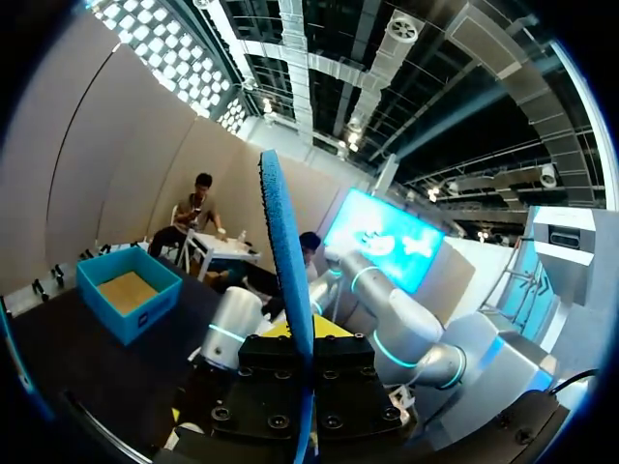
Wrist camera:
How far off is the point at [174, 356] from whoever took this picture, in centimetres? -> The depth is 49 cm.
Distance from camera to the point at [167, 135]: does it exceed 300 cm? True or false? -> False.
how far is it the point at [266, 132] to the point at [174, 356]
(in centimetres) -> Best guess: 806 cm.
